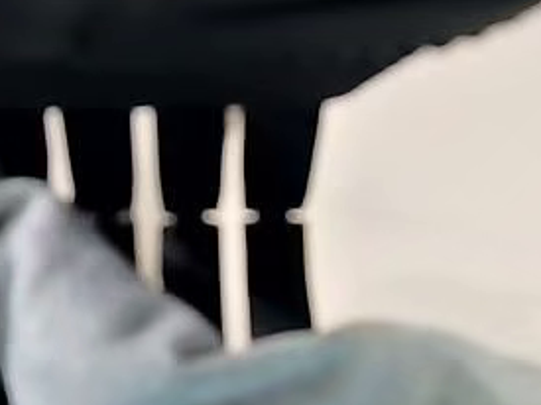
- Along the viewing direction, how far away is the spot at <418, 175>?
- I'd estimate 44.2 centimeters.
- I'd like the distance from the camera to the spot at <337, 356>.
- That's 10.7 centimeters.
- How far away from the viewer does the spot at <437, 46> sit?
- 7.4 centimeters from the camera.
